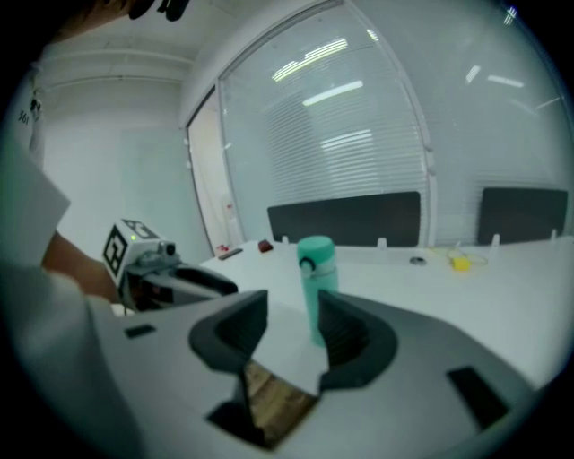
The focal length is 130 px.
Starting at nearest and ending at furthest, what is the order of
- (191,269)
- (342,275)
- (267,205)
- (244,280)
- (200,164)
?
(191,269)
(342,275)
(244,280)
(267,205)
(200,164)

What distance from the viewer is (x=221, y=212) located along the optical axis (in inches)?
84.61

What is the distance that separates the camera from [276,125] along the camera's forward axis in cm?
68.3

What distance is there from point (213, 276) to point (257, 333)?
0.129m

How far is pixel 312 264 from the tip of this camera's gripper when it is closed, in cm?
7.5

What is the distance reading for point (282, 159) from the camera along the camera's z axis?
72.9 cm

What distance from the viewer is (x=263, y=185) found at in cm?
85.9

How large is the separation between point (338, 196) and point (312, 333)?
0.562 m

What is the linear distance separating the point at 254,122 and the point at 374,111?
726mm

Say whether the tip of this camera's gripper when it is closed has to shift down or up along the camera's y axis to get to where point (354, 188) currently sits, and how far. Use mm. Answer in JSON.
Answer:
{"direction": "up", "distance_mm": 225}

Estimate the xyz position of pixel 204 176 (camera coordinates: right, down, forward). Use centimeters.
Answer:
(-137.8, -81.0, 188.1)

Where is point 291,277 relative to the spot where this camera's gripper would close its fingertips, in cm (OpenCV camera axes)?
(1.5, 14.2, 38.9)

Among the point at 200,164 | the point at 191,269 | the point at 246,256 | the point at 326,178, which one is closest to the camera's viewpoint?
the point at 191,269

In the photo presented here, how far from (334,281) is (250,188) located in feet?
2.940

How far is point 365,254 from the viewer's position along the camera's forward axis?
540mm

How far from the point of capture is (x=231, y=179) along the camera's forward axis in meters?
1.032

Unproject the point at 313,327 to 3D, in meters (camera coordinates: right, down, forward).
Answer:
(0.046, 0.196, 0.223)

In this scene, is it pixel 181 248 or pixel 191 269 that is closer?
pixel 191 269

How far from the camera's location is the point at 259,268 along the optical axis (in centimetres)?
60.8

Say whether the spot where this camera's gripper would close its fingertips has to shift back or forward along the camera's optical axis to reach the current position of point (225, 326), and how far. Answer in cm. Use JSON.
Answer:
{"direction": "back", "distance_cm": 4.6}

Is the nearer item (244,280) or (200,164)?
(244,280)

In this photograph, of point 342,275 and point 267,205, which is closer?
point 342,275

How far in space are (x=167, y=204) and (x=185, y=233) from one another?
429 mm

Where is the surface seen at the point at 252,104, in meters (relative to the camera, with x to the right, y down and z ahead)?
(-0.259, -0.846, 0.726)

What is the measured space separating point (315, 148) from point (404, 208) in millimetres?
489

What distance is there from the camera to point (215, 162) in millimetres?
2004

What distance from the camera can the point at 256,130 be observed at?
30.38 inches
